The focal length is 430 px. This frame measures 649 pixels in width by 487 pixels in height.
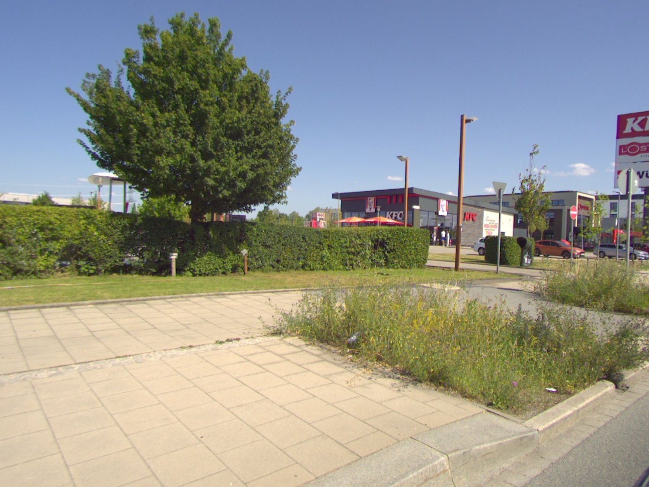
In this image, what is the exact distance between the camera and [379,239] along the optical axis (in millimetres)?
15474

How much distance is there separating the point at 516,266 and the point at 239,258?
14.2 m

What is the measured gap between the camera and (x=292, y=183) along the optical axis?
12956 mm

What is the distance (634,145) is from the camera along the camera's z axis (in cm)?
6181

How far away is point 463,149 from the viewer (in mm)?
16734

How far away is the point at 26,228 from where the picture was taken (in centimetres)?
890

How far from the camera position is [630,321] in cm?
776

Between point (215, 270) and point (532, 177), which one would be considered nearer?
point (215, 270)

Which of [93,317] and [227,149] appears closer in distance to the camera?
[93,317]

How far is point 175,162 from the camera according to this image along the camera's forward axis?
8.92 meters

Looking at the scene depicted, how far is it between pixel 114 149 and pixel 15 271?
3.20m

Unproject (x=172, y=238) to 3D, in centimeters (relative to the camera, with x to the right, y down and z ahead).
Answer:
(-370, -11, 1058)

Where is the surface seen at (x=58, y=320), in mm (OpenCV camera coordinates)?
(-3400, 944, 5565)

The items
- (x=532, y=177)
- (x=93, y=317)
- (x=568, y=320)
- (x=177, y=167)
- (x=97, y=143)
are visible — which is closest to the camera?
(x=93, y=317)

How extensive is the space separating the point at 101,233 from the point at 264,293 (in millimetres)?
4211

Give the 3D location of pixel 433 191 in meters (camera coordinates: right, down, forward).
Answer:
(13.25, -6.11, 52.45)

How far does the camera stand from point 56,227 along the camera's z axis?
9.21m

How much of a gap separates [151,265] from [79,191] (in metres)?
48.6

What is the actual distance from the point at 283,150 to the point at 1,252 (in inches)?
248

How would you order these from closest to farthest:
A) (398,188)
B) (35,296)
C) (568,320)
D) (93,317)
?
(93,317) → (35,296) → (568,320) → (398,188)

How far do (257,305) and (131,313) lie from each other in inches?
75.8

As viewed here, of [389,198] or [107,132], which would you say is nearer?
[107,132]

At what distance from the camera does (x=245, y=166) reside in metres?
9.64
